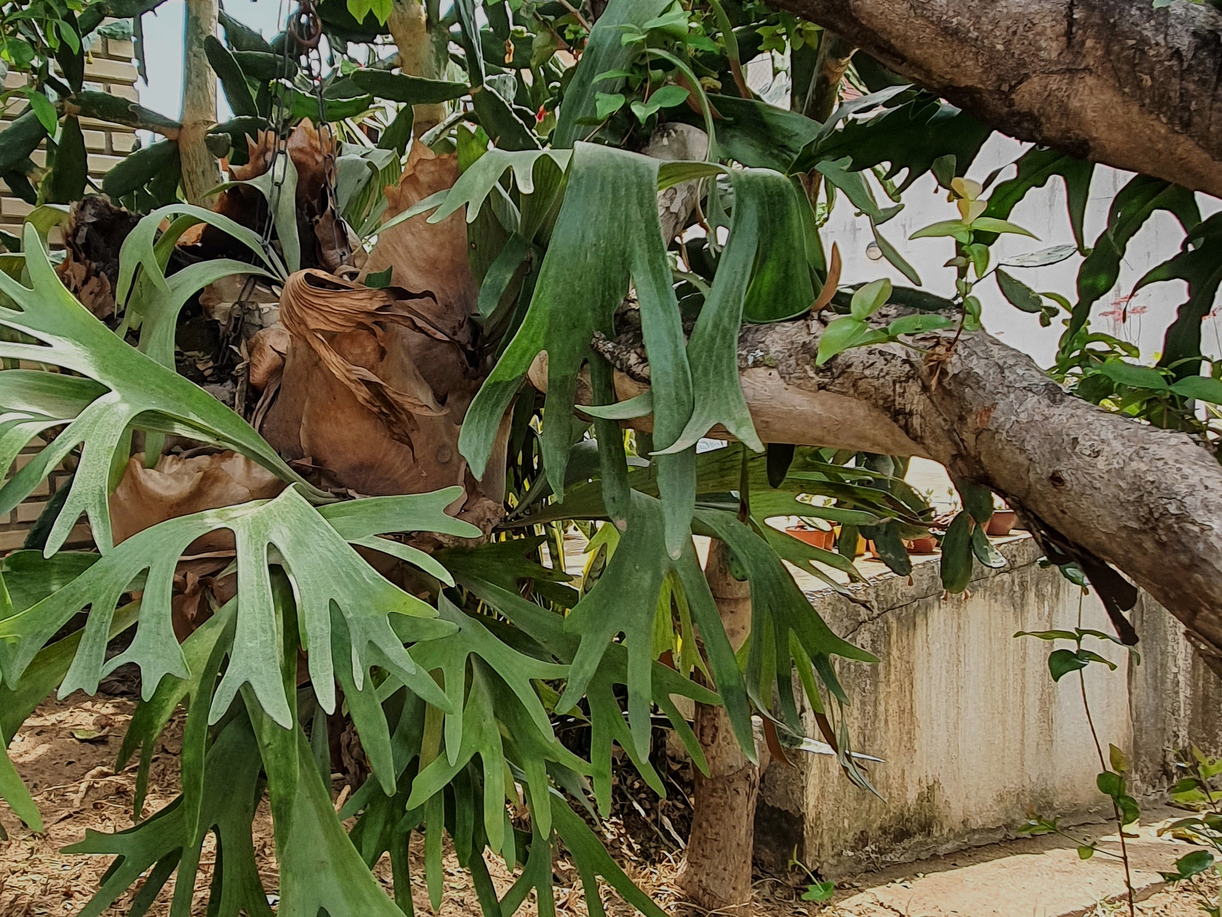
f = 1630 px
Operator: Camera distance of the vine stem seen at x=1131, y=909 in meters? Leave out the unit.
Robot: 1.67
Operator: What's the camera depth reading for the green antler-shaped frond seen at x=257, y=636 in meters? Leave out the unit.
Robot: 1.45
Operator: depth of the thick tree trunk seen at x=723, y=778
[meters] Leave out the unit.
Robot: 2.42
